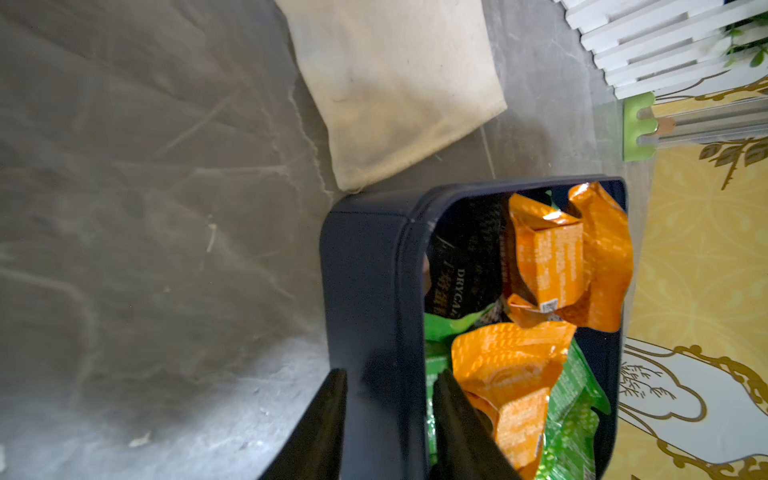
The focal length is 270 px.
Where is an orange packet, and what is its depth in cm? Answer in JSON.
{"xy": [596, 312], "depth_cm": 12.3}
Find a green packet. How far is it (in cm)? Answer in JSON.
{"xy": [577, 394], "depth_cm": 15.6}
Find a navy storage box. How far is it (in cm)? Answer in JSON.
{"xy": [382, 361], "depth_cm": 8.1}
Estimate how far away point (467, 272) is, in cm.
13.6
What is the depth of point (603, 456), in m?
0.18
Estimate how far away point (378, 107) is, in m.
0.12
